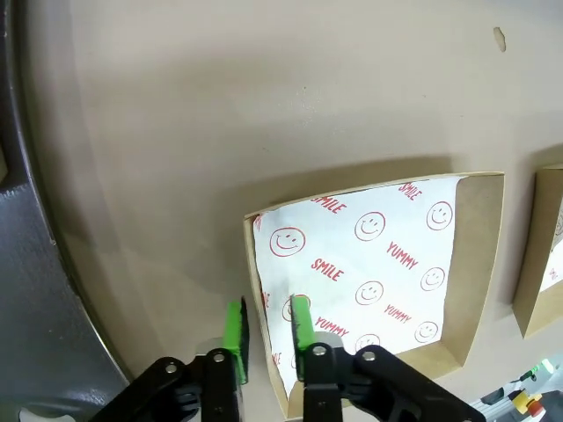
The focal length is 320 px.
I'm wondering how far the dark tray located at (36, 335) is from the empty lined box located at (369, 264). Measure in inches. A rough figure will do.
Answer: 9 inches
Given 12 inches, is point (412, 338) nearer the camera than that? (yes/no)
Answer: yes
depth from camera for the dark tray located at (36, 335)
Measure in inches. A rough figure will do.
Answer: 7 inches
